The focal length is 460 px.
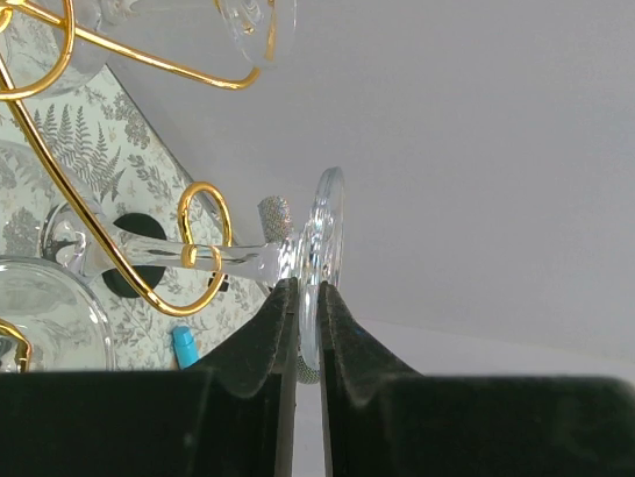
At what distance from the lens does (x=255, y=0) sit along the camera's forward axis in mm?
193

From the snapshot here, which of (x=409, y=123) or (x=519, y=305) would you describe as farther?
(x=519, y=305)

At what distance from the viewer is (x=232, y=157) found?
2.238ft

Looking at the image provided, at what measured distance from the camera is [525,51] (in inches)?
16.94

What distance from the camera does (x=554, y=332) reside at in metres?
0.84

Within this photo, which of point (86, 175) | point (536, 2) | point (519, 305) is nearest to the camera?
point (536, 2)

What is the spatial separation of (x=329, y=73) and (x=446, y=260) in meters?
0.38

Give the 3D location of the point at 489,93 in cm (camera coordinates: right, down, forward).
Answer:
(18.0, -15.2, 47.8)

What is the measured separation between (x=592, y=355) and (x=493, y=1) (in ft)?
2.43

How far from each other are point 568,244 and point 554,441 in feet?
2.26

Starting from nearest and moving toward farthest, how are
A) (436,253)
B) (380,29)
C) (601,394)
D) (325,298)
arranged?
(601,394) < (325,298) < (380,29) < (436,253)

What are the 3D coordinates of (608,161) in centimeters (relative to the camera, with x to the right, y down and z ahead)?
(32.3, -8.6, 50.3)

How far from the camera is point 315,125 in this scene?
581 mm

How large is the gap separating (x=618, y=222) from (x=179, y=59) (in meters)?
0.58

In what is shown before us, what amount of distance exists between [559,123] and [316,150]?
0.29 metres

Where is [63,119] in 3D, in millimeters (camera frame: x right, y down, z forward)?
(-282, -132, 499)

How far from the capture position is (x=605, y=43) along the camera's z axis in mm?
404

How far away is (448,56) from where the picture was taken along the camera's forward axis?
455mm

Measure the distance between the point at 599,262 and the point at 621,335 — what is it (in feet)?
0.77

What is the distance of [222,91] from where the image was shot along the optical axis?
57.1cm

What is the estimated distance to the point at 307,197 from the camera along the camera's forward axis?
28.22 inches

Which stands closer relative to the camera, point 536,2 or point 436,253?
point 536,2

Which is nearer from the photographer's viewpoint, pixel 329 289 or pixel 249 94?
pixel 329 289
